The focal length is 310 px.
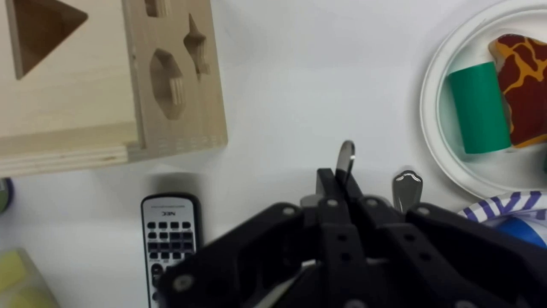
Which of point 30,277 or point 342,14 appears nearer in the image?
point 342,14

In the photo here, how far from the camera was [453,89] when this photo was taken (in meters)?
0.230

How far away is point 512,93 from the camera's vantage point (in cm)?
22.6

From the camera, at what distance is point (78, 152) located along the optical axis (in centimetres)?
13.6

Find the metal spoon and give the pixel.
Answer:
(346, 156)

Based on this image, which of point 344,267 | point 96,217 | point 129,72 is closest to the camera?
point 344,267

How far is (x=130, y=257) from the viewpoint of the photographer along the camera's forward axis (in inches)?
11.50

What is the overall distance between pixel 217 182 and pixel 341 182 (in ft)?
0.491

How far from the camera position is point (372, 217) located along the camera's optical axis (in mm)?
117

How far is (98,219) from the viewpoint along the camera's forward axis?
295mm

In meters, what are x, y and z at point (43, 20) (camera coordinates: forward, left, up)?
(0.148, 0.109, 0.063)

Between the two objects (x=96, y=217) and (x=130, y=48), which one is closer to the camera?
(x=130, y=48)

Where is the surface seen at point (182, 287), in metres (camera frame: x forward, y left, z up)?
(0.083, 0.025, -0.035)

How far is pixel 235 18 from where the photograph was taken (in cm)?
26.2

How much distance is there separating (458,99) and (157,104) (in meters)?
0.205

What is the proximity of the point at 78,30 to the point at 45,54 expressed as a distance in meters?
0.022

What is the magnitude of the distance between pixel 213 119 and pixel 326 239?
0.167 metres

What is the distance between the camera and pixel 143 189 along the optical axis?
286 mm
